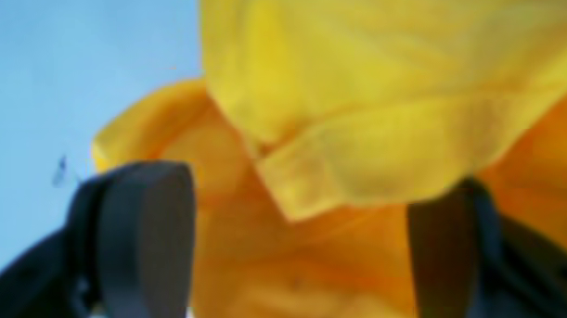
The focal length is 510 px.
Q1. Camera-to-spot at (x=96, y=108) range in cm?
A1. Its depth is about 23.2 cm.

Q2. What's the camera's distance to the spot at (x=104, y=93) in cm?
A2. Maybe 23.2 cm.

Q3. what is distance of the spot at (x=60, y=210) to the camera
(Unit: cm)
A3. Its depth is about 23.1 cm.

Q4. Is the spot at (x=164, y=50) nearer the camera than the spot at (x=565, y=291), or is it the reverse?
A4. Looks like the spot at (x=565, y=291).

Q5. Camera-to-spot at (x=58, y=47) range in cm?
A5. Roughly 24.5 cm from the viewpoint.

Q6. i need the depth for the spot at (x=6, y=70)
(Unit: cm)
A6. 25.4 cm from the camera.

